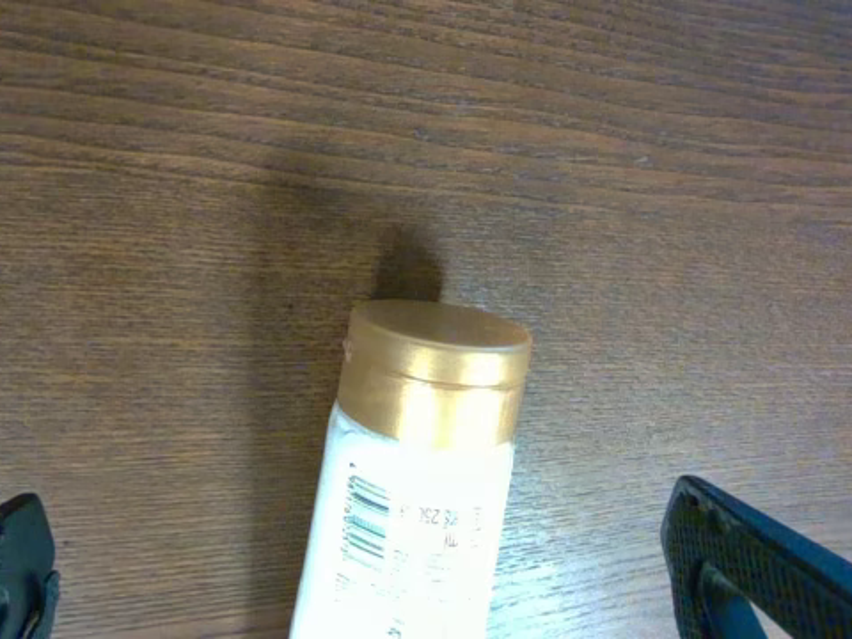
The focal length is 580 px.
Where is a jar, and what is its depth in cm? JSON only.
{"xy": [400, 565], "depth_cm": 14.6}
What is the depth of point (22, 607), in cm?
8.7
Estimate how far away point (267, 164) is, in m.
0.156
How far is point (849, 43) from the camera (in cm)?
18.6
